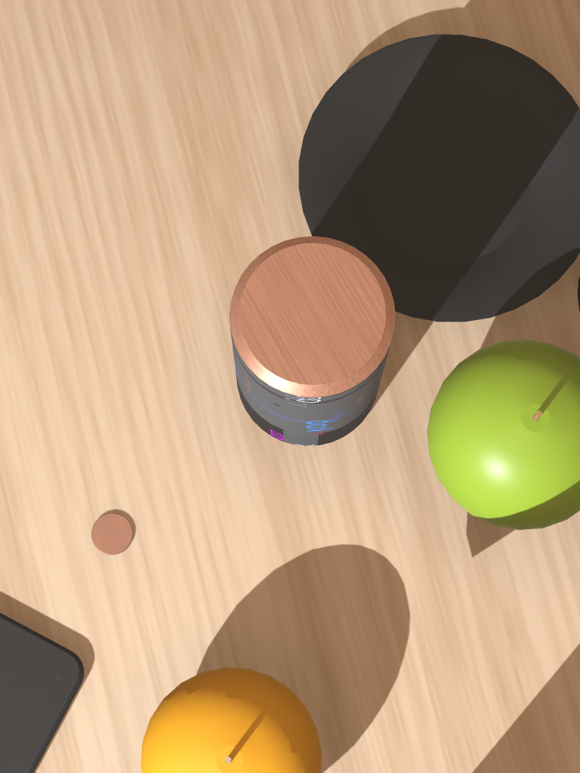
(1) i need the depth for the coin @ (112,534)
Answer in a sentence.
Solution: The distance between the lens and the coin @ (112,534) is 77.7 centimetres.
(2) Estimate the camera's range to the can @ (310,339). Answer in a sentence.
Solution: The camera is separated from the can @ (310,339) by 67.3 centimetres.
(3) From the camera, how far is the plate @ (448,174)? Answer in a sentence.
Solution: The plate @ (448,174) has a depth from the camera of 81.1 centimetres.
